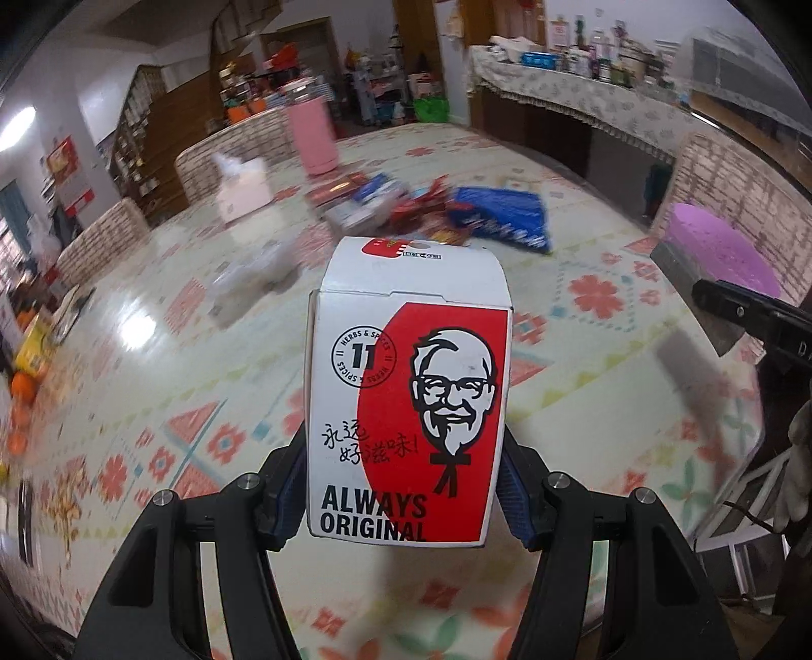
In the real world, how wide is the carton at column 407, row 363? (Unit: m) About 0.055 m across.
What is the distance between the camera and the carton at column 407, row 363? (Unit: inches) Around 3.2 in.
